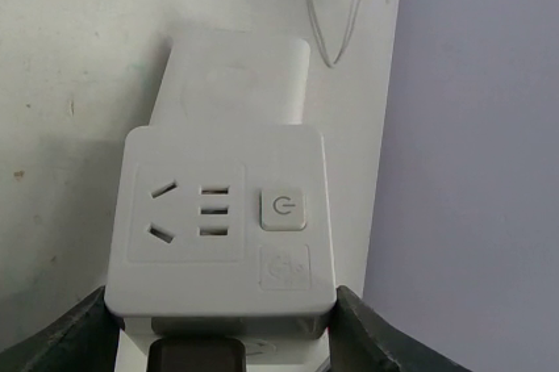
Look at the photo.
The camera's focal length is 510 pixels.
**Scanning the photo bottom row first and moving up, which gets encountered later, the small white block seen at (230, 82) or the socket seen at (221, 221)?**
The small white block.

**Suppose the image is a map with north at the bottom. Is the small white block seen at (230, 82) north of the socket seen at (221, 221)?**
No.

